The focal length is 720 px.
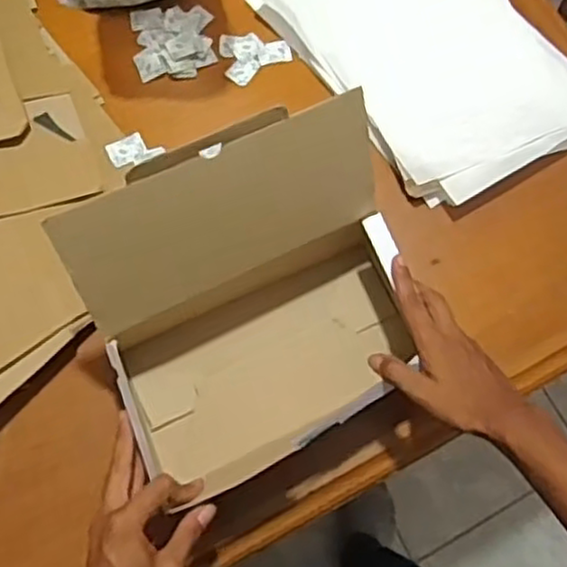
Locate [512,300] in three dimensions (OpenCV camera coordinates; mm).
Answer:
(248, 16, 785)

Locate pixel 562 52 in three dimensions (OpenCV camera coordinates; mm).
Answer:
(337, -277, 835)

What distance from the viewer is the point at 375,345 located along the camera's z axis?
764mm

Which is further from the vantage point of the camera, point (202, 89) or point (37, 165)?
point (202, 89)

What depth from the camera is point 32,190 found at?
0.753 metres

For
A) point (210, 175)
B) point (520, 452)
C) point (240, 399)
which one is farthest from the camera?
point (240, 399)

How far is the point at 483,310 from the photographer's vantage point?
78.7cm

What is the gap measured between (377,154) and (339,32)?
7.12 inches

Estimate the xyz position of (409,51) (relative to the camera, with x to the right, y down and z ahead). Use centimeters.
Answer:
(15.6, -28.6, 85.8)

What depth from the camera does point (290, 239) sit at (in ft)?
2.250

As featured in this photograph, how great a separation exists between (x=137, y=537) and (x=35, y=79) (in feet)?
1.638

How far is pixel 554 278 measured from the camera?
2.562 feet

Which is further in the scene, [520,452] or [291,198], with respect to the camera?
[291,198]

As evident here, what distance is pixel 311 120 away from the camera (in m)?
0.650

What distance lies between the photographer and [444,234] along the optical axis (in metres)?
0.788

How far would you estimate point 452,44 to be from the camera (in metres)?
0.855

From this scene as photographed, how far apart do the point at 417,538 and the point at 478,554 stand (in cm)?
11.2

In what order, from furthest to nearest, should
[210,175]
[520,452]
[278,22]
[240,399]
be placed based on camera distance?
[278,22] → [240,399] → [210,175] → [520,452]

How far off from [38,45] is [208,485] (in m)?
0.526

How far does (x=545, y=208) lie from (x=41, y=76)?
1.906 ft

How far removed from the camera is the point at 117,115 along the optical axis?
0.818 metres

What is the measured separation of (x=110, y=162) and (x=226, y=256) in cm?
20.1

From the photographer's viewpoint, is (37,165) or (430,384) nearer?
(430,384)
